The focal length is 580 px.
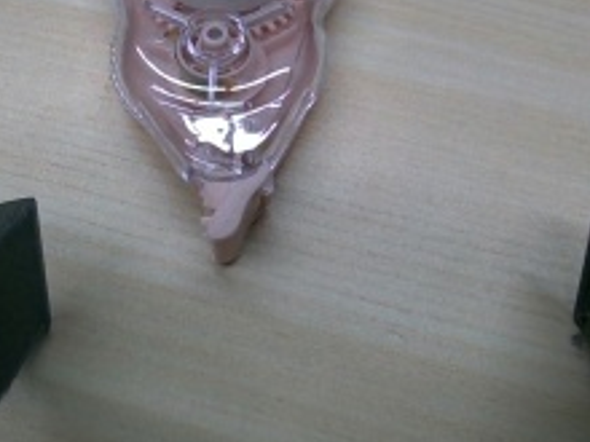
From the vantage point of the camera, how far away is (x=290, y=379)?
0.319 feet

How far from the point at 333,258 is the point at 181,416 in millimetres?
37

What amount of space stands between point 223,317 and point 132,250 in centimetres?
2.1

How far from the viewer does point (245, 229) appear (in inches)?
3.94

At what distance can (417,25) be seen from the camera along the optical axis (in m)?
0.130

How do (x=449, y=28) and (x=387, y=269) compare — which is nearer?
(x=387, y=269)

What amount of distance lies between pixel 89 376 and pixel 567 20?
0.124 m

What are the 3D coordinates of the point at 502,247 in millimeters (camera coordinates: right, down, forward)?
(38, 5, 109)

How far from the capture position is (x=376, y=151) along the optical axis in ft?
0.381

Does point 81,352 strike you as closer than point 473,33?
Yes

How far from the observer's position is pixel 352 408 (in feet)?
0.315

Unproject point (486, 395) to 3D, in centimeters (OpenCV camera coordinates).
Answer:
(3.1, 2.8, 9.8)

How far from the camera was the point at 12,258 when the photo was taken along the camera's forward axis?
0.075 meters

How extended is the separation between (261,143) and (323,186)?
0.017 m

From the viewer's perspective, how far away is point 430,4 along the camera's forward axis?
5.22 inches

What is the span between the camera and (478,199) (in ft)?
0.370

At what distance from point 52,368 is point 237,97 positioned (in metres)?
0.056

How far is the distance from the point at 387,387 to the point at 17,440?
0.195 feet

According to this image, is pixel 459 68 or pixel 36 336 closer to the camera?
pixel 36 336

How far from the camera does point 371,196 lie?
112 mm

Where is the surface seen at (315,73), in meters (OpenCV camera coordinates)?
(0.004, -0.028, 0.110)
